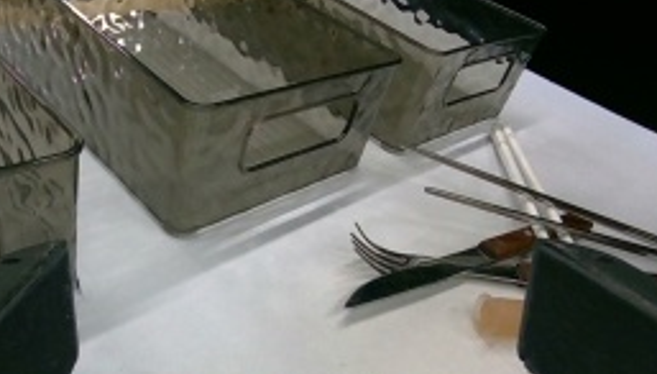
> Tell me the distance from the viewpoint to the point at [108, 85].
roughly 27.3 centimetres
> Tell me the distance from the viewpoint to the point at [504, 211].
roughly 37.6 centimetres
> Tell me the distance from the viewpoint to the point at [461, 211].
roughly 36.6 centimetres
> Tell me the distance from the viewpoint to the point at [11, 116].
roughly 22.9 centimetres
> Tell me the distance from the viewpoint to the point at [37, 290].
roughly 7.0 centimetres
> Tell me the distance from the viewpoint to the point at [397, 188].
roughly 36.8 centimetres
